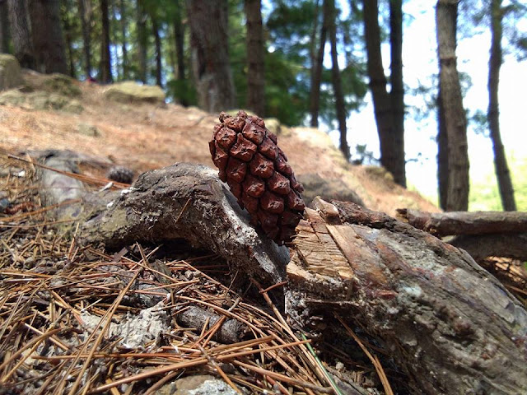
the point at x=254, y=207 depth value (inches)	11.2
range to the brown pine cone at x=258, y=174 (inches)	11.0
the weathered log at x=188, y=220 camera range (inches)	12.2
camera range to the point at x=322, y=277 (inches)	10.0
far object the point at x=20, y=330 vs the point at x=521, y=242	point at x=521, y=242
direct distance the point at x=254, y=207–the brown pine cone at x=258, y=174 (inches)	0.8
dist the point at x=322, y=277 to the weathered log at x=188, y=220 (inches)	4.0
